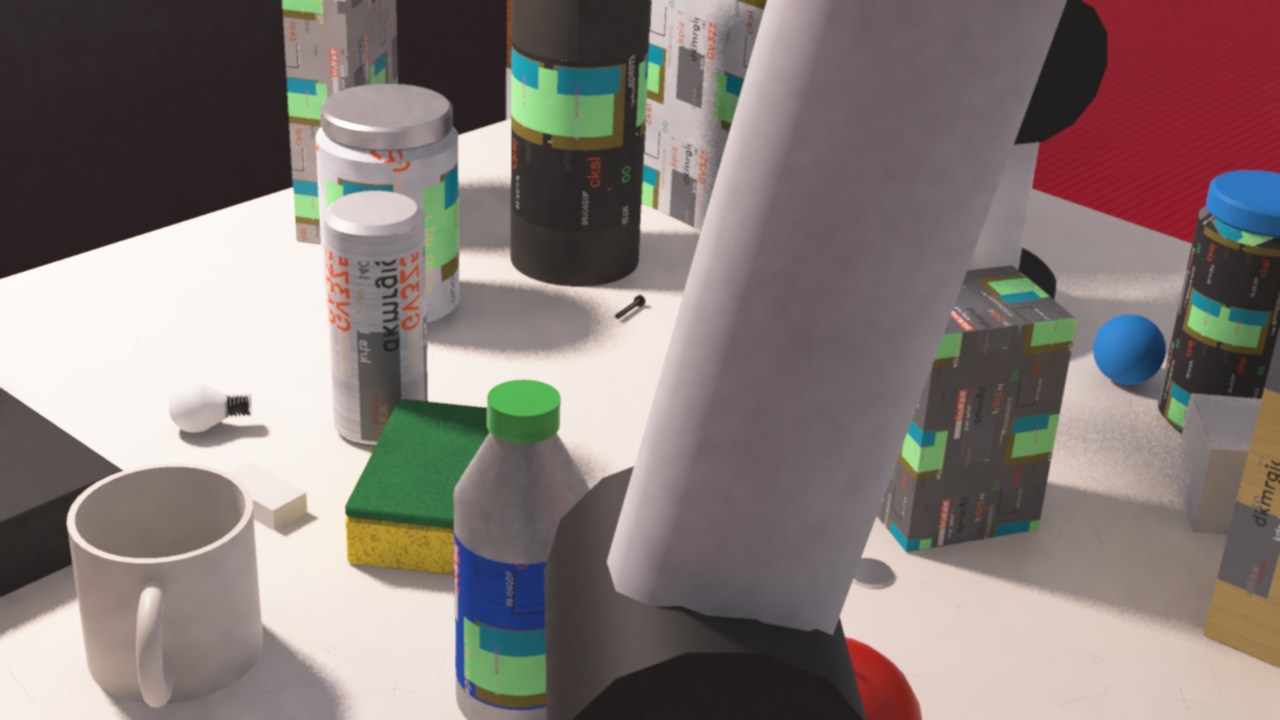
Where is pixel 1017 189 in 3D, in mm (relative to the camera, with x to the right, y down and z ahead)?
(231, -104, 1051)

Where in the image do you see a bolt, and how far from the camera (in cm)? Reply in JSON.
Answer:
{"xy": [635, 303], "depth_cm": 110.8}

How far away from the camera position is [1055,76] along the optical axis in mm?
1003

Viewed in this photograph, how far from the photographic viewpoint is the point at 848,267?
441mm

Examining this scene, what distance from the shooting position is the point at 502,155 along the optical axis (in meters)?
1.334

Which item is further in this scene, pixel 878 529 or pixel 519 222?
pixel 519 222

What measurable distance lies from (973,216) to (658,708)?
16.3 cm

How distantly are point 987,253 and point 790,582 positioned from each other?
61.7 centimetres

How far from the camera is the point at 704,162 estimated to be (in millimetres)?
1200

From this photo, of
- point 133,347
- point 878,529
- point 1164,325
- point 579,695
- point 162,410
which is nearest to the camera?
point 579,695

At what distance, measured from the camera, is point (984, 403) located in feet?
2.796

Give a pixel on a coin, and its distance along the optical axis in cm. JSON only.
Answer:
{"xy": [873, 573], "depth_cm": 86.2}

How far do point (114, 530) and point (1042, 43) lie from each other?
1.700 ft

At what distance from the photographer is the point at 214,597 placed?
743 millimetres

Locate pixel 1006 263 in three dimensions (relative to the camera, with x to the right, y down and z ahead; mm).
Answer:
(229, -60, 1076)

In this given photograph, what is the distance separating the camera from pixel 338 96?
3.436 ft

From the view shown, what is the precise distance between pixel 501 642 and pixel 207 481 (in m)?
0.166

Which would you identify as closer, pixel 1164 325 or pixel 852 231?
pixel 852 231

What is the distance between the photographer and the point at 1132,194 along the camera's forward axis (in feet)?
10.754
